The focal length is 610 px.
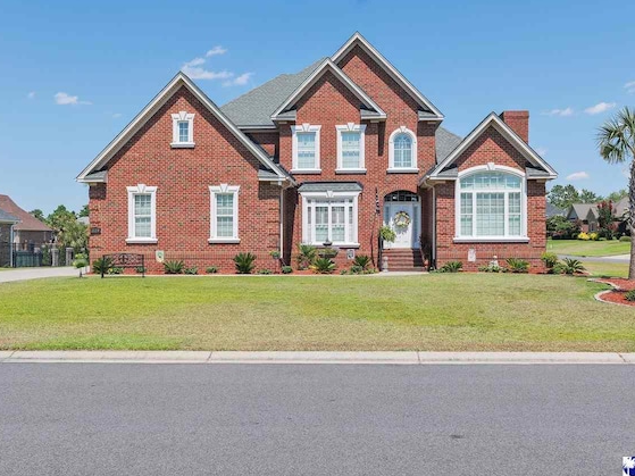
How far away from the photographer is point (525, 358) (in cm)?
933

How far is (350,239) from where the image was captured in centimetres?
2755

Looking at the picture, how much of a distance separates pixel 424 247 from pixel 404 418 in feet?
75.4

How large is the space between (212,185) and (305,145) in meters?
4.98

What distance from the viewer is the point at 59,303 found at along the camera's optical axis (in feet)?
50.6

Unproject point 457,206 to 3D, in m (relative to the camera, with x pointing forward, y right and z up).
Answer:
(26.20, 6.03, 1.37)

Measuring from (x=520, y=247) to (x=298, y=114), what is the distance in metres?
11.5

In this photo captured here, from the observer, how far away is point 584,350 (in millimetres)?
9645

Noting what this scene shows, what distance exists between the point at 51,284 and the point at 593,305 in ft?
54.8

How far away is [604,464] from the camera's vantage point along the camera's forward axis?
199 inches

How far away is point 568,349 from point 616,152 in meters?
14.6

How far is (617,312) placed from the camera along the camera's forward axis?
1372 cm

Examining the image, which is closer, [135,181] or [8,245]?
[135,181]

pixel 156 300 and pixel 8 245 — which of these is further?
pixel 8 245

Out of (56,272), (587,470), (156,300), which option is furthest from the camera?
(56,272)

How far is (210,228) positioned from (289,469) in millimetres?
21491

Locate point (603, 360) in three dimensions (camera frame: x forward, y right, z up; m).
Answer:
(9.24, 4.38, -1.88)

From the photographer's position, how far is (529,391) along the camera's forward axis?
7.44 metres

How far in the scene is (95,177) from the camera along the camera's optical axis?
1022 inches

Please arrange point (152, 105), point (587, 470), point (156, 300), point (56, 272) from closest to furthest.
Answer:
point (587, 470)
point (156, 300)
point (152, 105)
point (56, 272)

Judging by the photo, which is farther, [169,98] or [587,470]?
[169,98]

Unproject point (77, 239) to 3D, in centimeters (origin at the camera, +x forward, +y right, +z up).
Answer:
(5501, -2141, -10)

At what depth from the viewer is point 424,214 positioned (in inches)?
1156
